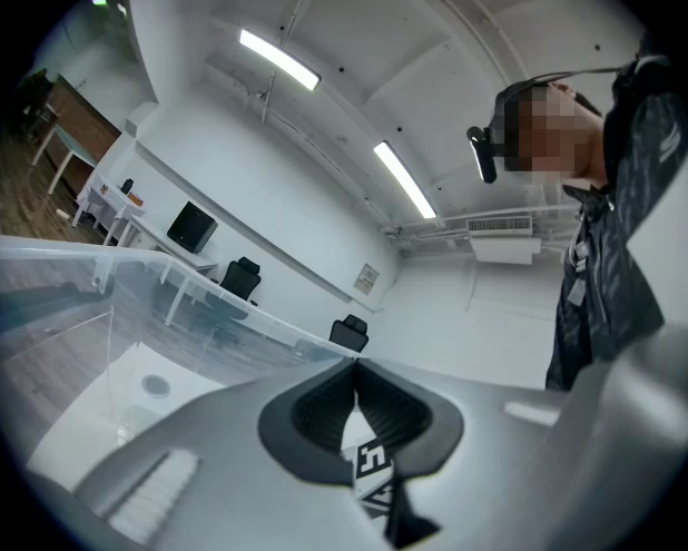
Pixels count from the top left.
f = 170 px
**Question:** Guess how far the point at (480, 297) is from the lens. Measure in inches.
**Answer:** Approximately 85.6 in.

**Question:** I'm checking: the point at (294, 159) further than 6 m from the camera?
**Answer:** No.

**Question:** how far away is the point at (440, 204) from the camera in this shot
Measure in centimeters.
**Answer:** Approximately 247.0 cm.

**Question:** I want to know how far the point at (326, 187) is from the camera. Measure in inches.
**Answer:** Approximately 112.4 in.

